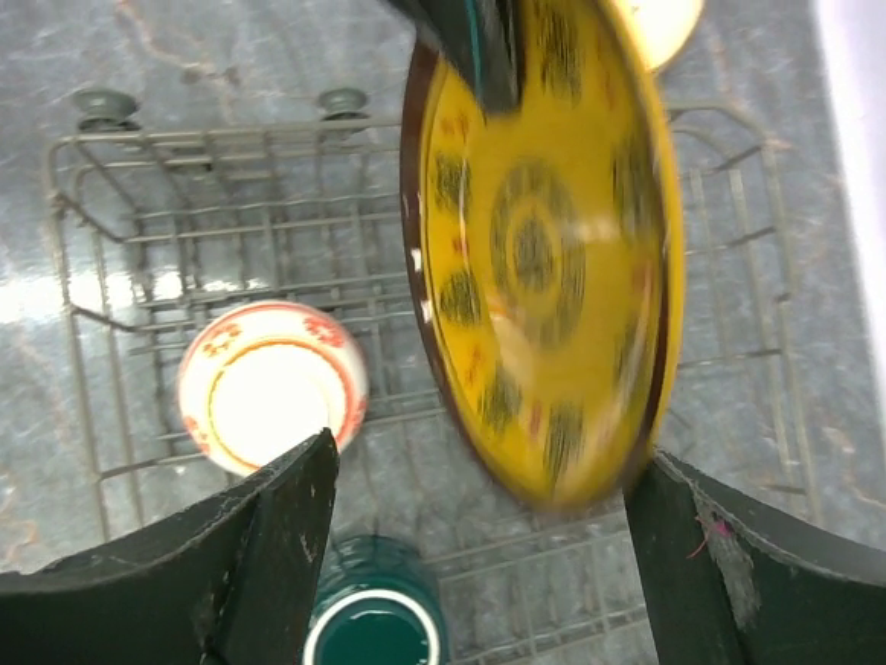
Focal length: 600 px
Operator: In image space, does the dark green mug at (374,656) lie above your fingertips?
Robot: nope
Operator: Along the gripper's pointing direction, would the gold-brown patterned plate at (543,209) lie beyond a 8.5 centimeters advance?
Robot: nope
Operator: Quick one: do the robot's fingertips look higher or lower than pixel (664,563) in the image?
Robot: higher
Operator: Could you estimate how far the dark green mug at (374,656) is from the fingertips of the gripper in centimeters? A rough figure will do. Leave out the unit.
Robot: 21
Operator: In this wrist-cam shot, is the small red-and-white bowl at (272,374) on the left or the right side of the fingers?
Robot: left
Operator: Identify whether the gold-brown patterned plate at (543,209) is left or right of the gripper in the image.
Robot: right
